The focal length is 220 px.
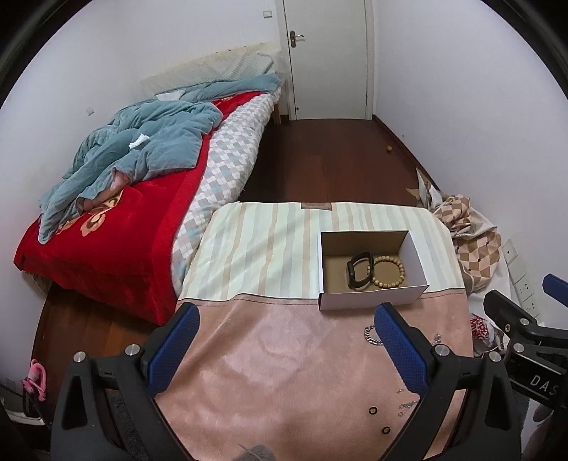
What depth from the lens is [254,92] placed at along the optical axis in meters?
1.357

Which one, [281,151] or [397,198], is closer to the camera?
[397,198]

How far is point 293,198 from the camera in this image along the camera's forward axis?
125.1cm

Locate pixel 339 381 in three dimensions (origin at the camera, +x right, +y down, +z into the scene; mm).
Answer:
(83, 214, 274)

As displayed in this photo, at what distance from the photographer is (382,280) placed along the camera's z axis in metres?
0.376

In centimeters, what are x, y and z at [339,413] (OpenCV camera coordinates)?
(8.0, 25.5, 23.9)

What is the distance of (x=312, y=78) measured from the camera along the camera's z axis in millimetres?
1737

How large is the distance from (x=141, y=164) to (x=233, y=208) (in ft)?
1.428

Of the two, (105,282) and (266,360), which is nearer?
(266,360)

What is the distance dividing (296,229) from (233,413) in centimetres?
38.2

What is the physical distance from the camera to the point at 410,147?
138.0cm

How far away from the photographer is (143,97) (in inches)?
65.45

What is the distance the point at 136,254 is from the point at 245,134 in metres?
0.674

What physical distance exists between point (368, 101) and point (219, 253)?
2.334m

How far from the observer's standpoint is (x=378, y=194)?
122.3 cm

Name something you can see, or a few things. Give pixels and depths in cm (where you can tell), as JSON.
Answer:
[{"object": "table", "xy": [256, 255], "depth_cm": 43.6}, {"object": "white cardboard box", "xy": [373, 301], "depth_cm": 32.5}, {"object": "black wristband", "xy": [359, 270]}, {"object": "wooden bead bracelet", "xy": [389, 271]}]

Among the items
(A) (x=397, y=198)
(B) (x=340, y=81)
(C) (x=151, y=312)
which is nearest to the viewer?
(C) (x=151, y=312)

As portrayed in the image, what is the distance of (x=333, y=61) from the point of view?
1.570 meters
